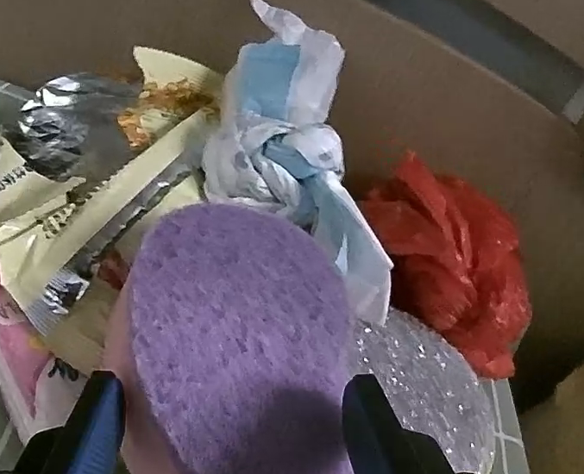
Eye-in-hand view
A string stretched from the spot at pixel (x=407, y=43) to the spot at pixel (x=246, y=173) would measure 10.8 centimetres.
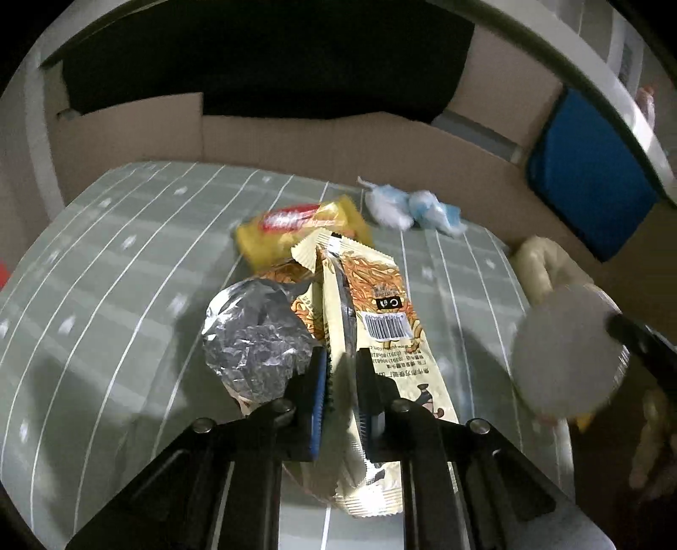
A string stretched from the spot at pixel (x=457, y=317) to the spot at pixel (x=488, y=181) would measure 21.9 centimetres.
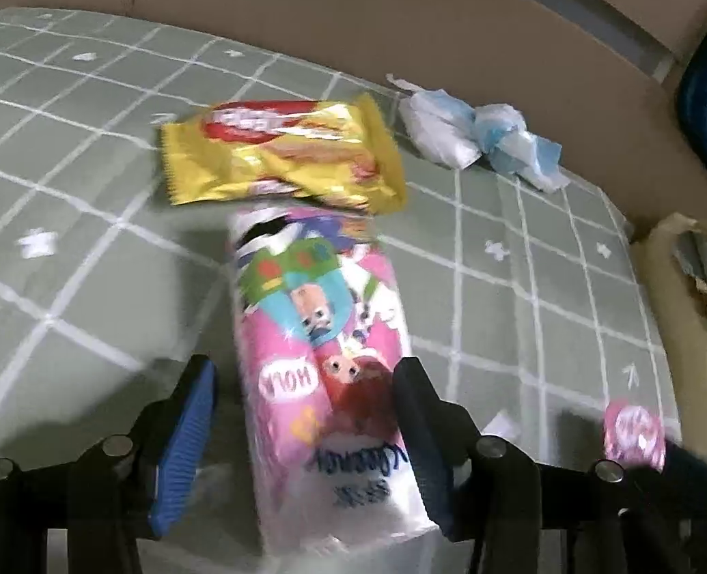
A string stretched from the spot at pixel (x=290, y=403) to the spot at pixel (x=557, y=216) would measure 23.0 centimetres.
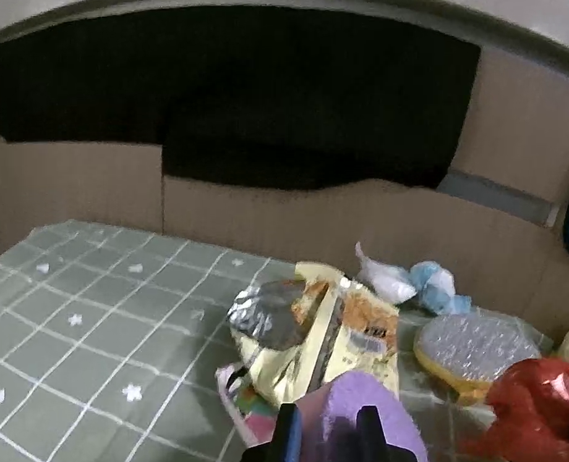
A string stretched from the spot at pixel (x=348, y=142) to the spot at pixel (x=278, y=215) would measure 11.1 centimetres.
